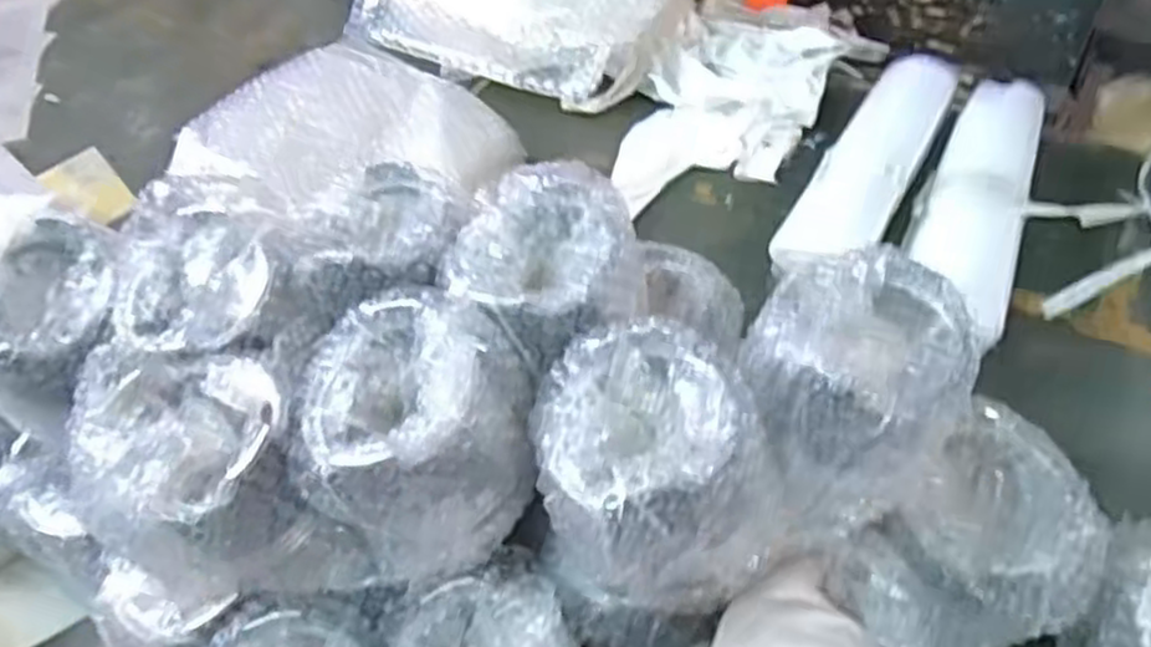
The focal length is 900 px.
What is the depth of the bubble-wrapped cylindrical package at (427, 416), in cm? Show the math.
Endpoints: (412, 287), (412, 581)
Actual span ~ 16.1 cm
Span in the image = 581 - 287 = 294 px
Depth = focal length * actual span / span in the image = 900 * 16.1 / 294 = 49.3 cm
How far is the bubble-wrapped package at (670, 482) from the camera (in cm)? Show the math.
Endpoints: (654, 316), (654, 610)
Actual span ~ 14.9 cm
Span in the image = 610 - 316 = 294 px
Depth = focal length * actual span / span in the image = 900 * 14.9 / 294 = 45.6 cm
